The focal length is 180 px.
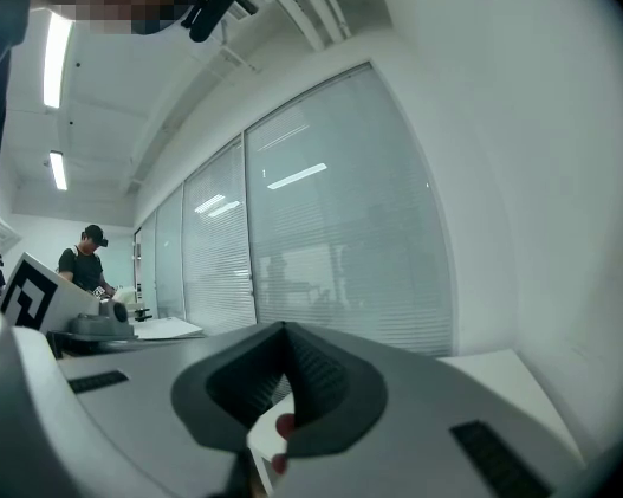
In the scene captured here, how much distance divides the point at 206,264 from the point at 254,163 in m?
0.939

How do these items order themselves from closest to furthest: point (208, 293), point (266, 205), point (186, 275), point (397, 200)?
point (397, 200) < point (266, 205) < point (208, 293) < point (186, 275)

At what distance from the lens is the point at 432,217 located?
68.5 cm

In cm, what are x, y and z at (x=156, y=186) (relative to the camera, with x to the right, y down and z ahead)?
(-259.7, -103.3, 222.8)

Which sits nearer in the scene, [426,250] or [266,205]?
[426,250]

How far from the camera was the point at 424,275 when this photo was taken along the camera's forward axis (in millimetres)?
698

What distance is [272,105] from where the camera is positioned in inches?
42.92

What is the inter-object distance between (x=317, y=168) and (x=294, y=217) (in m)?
0.299

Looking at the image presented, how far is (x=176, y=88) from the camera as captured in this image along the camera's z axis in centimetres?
123.3

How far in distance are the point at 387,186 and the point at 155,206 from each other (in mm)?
3177

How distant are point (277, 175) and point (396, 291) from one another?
92.1 cm

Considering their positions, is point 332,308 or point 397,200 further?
point 332,308

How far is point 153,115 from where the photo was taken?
57.76 inches

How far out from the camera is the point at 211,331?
133.4cm

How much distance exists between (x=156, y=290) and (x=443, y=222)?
3.152 meters

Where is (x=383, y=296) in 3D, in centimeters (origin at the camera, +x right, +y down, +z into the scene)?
(32.0, 21.0, 77.0)

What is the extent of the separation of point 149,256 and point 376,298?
323.9cm

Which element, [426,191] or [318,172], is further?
[318,172]

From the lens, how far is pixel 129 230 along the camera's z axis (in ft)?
9.411

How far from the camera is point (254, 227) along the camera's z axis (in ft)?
3.685

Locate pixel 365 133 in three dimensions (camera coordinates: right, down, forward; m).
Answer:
(0.295, -0.586, 0.804)

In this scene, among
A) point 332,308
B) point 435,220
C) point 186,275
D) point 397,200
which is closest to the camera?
point 435,220

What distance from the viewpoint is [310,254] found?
93.8 centimetres
